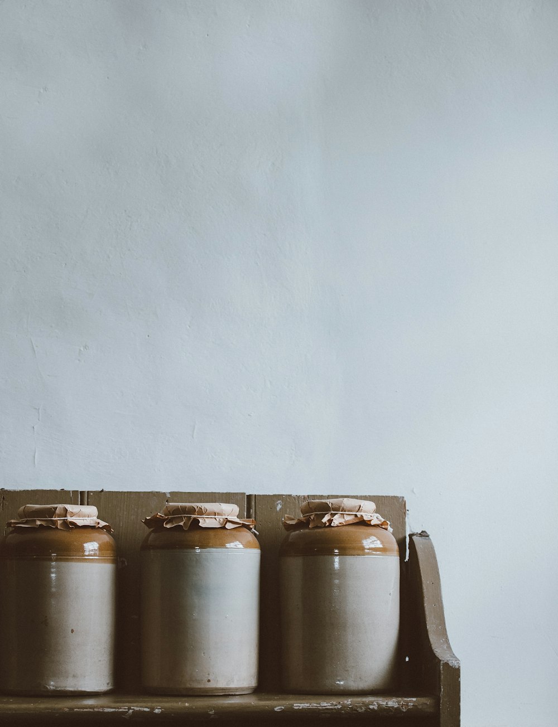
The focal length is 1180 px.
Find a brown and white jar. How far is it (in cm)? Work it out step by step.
Position in the image: (199, 601)
Endpoints: (199, 504), (199, 693)
Span in the image = 693 - 504 = 189 px
Actual span ≈ 28.6 cm
Depth = focal length * actual span / span in the image = 1180 * 28.6 / 189 = 178.6 cm
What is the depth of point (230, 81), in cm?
245.3
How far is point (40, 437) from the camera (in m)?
2.22
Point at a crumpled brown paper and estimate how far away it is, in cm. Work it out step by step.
Position in the image: (198, 515)
Endpoints: (142, 520), (255, 521)
Span in the image = sqrt((255 - 142)^2 + (521 - 520)^2) = 113 px
Actual span ≈ 17.4 cm
Depth = focal length * actual span / span in the image = 1180 * 17.4 / 113 = 181.7 cm
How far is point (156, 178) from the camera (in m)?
2.37
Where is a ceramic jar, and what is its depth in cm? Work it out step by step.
Position in the image: (339, 600)
Endpoints: (339, 499), (339, 693)
Span in the image = 693 - 499 = 194 px
Actual span ≈ 29.5 cm
Depth = focal length * actual span / span in the image = 1180 * 29.5 / 194 = 179.4 cm
